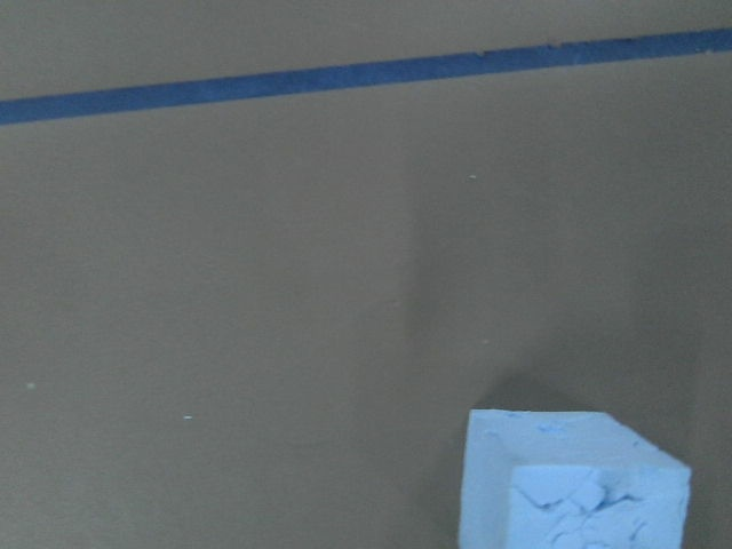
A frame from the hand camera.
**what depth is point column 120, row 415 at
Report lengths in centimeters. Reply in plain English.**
The estimated depth of point column 120, row 415 from the camera is 23.0 cm.

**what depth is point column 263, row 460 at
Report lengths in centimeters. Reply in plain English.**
The estimated depth of point column 263, row 460 from the camera is 23.4 cm.

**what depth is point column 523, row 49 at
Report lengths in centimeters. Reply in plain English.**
The estimated depth of point column 523, row 49 from the camera is 23.2 cm.

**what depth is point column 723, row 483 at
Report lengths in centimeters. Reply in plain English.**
The estimated depth of point column 723, row 483 from the camera is 24.2 cm.

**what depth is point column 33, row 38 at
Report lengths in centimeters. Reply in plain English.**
The estimated depth of point column 33, row 38 from the camera is 22.2 cm.

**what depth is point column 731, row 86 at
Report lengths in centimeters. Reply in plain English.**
The estimated depth of point column 731, row 86 from the camera is 23.5 cm.

